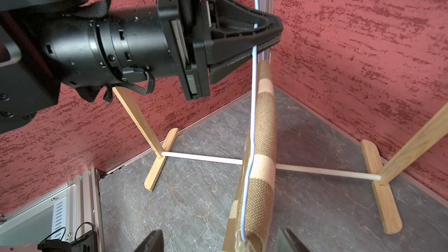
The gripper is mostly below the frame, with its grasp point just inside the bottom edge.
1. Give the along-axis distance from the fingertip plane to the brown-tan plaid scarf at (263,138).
Estimated 12.3 centimetres.
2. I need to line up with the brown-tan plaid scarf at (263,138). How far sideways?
5.1 centimetres to the right.
